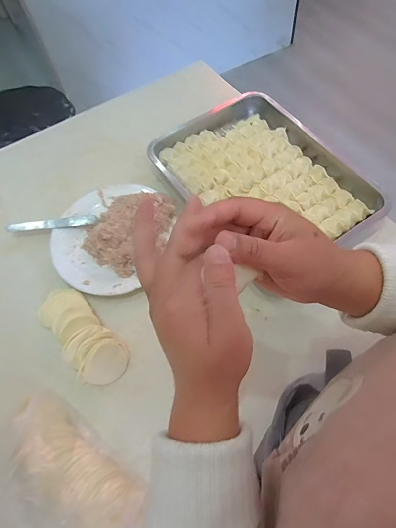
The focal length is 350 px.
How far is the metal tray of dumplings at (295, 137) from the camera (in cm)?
66.8
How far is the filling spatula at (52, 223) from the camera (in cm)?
63.3
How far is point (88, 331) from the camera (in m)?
0.507
